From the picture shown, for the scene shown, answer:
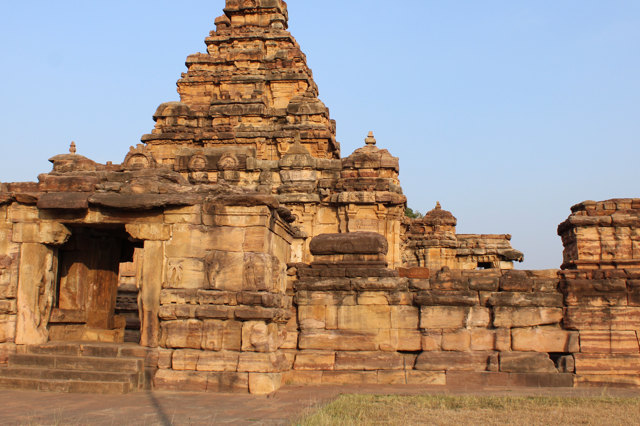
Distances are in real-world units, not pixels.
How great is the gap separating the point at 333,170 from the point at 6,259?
956cm

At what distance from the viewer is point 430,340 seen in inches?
391

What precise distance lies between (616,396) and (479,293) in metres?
2.41

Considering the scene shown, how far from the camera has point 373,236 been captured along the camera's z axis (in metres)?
10.3

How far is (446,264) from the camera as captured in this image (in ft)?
81.7

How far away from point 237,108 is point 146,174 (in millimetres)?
12327

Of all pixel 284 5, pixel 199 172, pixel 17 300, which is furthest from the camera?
pixel 284 5

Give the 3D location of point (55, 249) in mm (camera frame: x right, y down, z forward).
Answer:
(-4366, 596, 10226)

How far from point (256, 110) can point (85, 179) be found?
12.5 meters

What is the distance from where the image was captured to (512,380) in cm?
959

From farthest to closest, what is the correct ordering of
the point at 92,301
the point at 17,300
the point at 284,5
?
the point at 284,5 > the point at 92,301 > the point at 17,300

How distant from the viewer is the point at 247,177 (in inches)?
692

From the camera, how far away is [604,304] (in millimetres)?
9823

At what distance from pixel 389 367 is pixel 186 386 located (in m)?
3.13

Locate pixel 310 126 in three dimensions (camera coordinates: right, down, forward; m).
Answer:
(-0.32, -2.85, 20.53)

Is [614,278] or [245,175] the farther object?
[245,175]

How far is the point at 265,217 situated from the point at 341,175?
8360 millimetres

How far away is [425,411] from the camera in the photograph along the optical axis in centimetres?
724

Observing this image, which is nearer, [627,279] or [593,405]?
[593,405]

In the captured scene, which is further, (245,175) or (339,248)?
(245,175)

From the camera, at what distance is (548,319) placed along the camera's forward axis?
9.92 metres

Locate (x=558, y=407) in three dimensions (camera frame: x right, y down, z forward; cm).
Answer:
(280, 229, 751)

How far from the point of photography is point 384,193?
16.3 m
